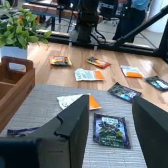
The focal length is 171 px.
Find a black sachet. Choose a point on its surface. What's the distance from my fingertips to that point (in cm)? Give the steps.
Where the fingertips would meet: at (114, 104), depth ≈ 11.0 cm
Black sachet: at (111, 130), depth ≈ 31.8 cm
Ahead = object depth - fingertip depth = 31.8 - 11.0 = 20.8 cm
Right of the fingertips ≈ 1.4 cm
Down from the fingertips ≈ 8.4 cm
Straight-line distance = sqrt(ahead^2 + right^2 + down^2) = sqrt(20.8^2 + 1.4^2 + 8.4^2) = 22.5 cm
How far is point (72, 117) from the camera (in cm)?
7.4
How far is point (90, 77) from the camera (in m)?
0.496
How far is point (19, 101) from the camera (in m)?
0.332
